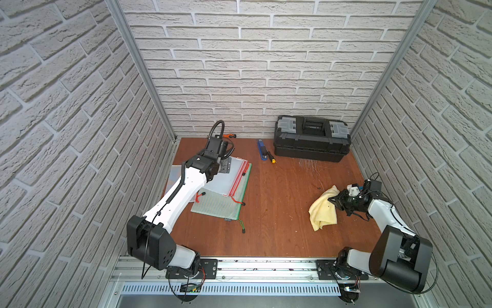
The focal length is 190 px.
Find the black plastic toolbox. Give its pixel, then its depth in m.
(297, 137), 1.000 m
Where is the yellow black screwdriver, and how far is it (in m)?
(273, 160), 1.087 m
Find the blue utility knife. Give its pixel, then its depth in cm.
(264, 152), 108.6 cm
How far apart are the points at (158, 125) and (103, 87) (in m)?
0.418
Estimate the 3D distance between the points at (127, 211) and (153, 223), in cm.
53.0
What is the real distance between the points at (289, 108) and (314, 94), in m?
0.155
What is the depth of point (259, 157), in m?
1.135
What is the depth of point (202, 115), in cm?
114.5
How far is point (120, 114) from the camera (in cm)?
76.6
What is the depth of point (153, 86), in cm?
97.1
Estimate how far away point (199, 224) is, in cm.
88.4
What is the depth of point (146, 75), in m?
0.913
